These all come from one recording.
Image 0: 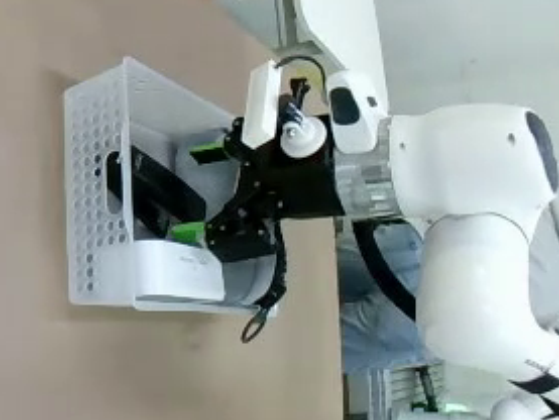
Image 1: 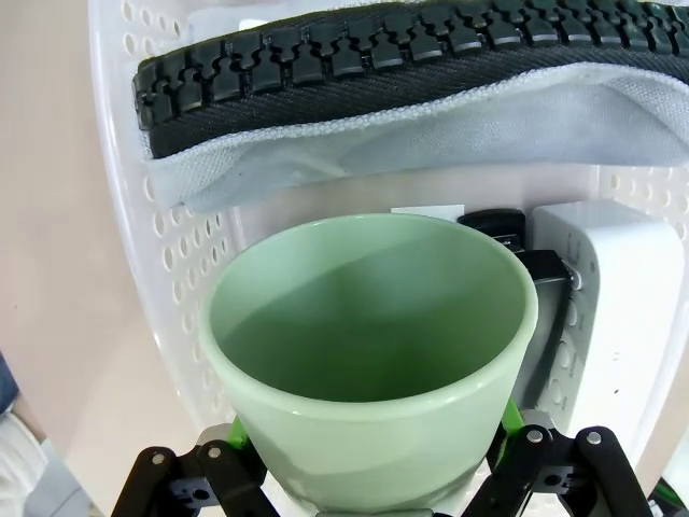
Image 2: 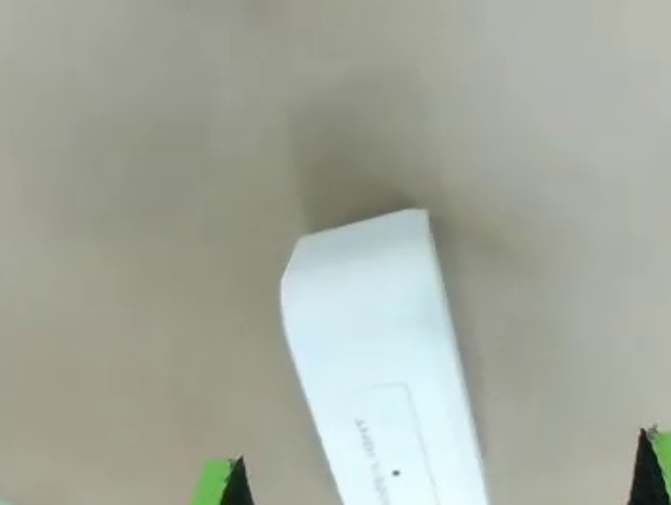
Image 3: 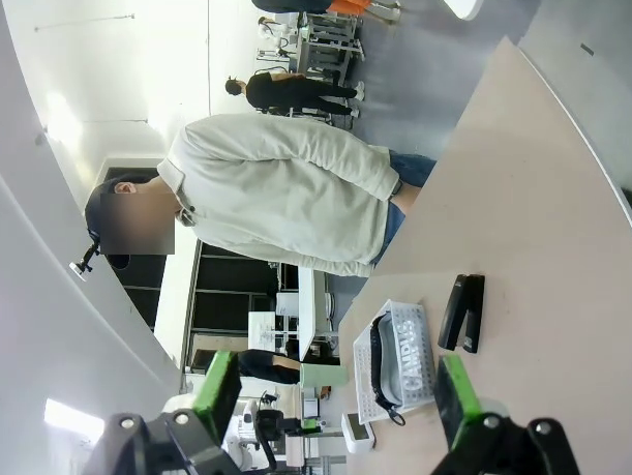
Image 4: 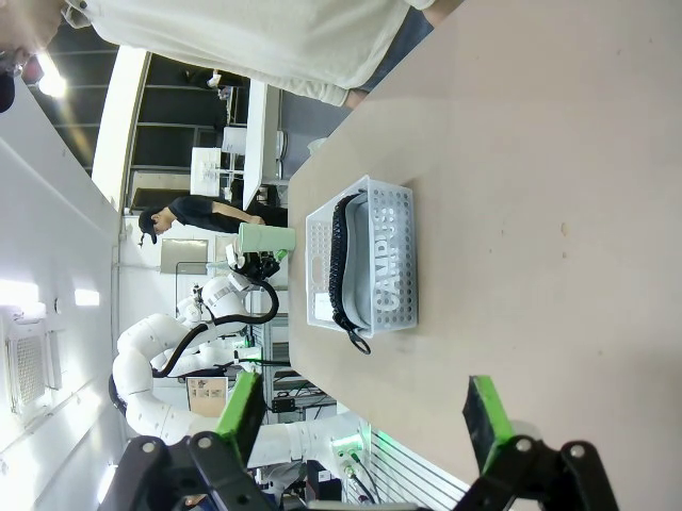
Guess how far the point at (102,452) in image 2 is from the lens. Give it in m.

0.306

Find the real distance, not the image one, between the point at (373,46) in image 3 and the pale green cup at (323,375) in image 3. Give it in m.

3.819

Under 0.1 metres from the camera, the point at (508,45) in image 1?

yes

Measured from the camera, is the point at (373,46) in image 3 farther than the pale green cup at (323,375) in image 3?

yes

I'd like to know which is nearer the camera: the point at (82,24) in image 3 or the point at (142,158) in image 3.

point at (82,24) in image 3

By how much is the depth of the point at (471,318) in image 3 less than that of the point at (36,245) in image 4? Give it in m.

1.788

